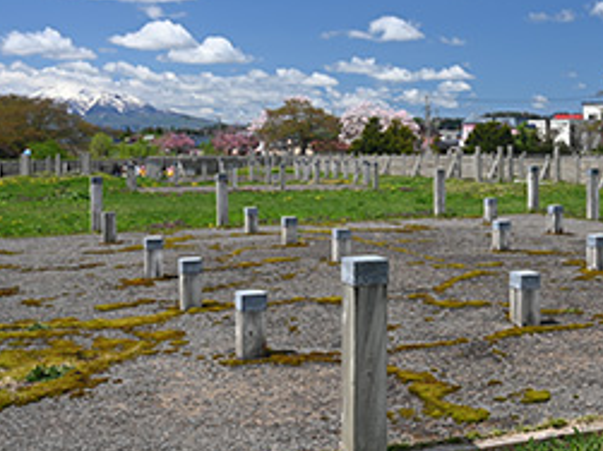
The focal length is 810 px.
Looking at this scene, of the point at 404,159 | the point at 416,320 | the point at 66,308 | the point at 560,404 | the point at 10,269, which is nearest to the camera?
the point at 560,404

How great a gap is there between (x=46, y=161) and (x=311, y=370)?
187 ft

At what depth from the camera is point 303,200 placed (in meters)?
28.8

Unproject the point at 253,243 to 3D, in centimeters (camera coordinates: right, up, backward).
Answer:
(-85, -32, -1579)

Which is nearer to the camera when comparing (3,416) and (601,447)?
(601,447)

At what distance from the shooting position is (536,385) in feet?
19.5

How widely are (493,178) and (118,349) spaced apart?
35.6 m

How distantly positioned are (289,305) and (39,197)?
26.8 metres

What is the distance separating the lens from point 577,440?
4.73m

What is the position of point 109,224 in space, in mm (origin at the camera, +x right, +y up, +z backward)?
(-3553, 63, -16269)

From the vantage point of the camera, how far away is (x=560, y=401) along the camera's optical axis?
553cm

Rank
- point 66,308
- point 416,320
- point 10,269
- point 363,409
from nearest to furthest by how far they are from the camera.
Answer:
point 363,409 → point 416,320 → point 66,308 → point 10,269

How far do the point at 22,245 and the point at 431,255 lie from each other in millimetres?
8325

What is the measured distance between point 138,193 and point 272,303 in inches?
1082

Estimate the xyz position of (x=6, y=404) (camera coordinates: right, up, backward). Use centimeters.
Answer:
(-202, -123, -623)

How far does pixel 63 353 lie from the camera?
24.8ft

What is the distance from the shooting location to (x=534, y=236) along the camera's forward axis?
15.7 meters

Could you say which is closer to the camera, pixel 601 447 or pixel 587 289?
pixel 601 447

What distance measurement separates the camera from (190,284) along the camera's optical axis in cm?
931

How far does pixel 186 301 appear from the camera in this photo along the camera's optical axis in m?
9.30

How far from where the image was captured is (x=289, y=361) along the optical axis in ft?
22.8

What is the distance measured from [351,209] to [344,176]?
21.8 m
